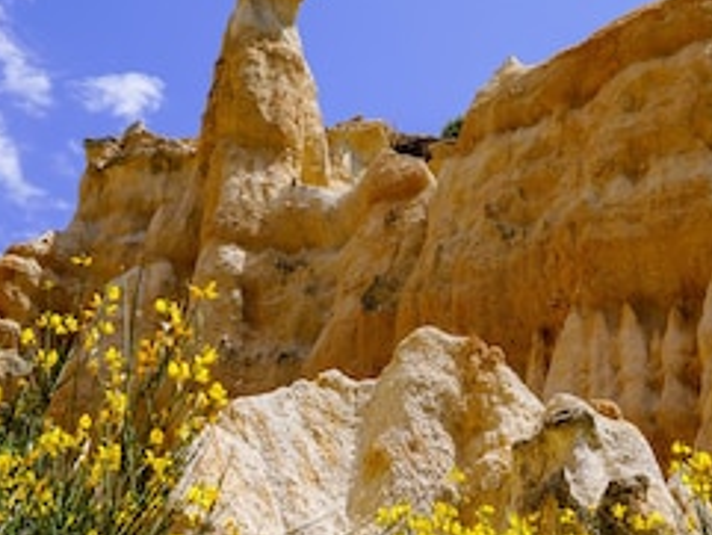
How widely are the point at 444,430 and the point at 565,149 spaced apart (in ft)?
42.3

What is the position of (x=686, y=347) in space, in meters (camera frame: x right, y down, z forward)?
(6.40, 1.54, 23.34)

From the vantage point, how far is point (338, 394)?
1759cm

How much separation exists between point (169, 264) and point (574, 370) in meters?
17.9

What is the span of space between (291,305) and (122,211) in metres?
13.4

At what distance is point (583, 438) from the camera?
1427cm

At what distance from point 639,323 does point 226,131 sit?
18.2m

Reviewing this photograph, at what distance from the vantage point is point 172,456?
276 inches

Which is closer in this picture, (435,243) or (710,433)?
(710,433)

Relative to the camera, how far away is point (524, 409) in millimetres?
16931

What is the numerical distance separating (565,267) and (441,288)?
3167 mm

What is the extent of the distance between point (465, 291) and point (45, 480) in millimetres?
20915

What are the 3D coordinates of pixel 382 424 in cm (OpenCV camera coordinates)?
(37, 207, 1654)

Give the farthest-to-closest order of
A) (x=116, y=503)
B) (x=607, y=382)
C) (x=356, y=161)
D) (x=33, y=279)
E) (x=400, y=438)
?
(x=356, y=161) > (x=33, y=279) > (x=607, y=382) > (x=400, y=438) > (x=116, y=503)

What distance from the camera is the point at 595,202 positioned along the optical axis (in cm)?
2589

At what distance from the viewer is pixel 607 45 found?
28315 mm

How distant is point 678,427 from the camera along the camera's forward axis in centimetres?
2197

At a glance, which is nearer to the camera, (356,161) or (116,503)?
(116,503)

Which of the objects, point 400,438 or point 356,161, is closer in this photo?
point 400,438

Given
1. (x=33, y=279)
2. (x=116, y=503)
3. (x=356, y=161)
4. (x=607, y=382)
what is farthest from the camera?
(x=356, y=161)

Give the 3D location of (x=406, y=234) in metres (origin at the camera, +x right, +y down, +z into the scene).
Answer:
(1.31, -0.85, 31.32)

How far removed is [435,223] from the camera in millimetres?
29768

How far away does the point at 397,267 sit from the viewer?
101 ft
